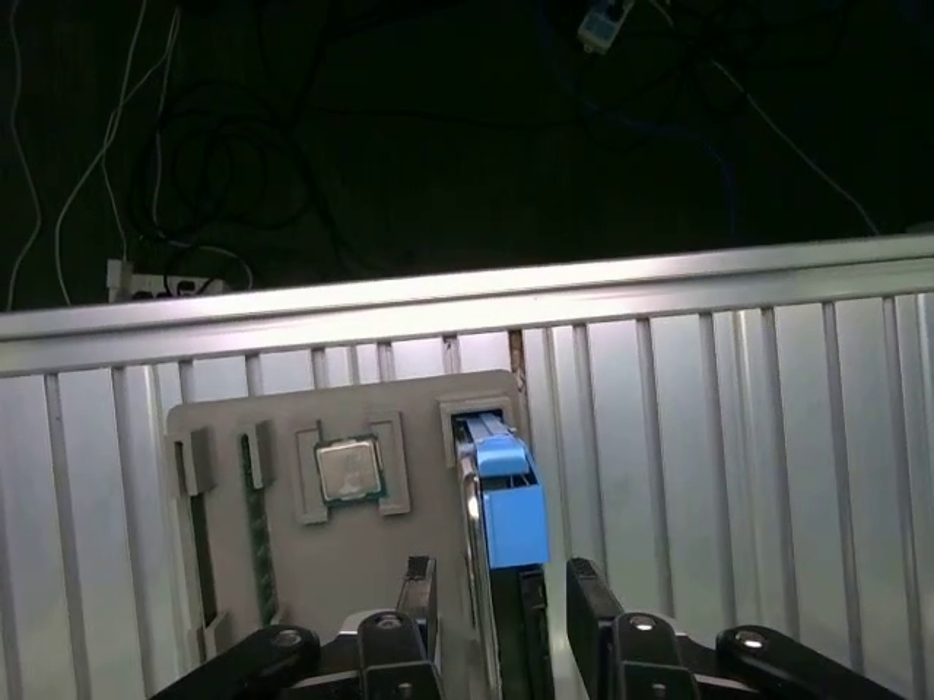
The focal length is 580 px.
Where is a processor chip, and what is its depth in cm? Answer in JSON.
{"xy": [348, 463], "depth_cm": 32.9}
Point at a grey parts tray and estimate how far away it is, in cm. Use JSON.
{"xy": [278, 550], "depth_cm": 33.9}
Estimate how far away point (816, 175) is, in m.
1.226
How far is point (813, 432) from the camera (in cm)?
36.2
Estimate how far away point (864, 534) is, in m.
0.364
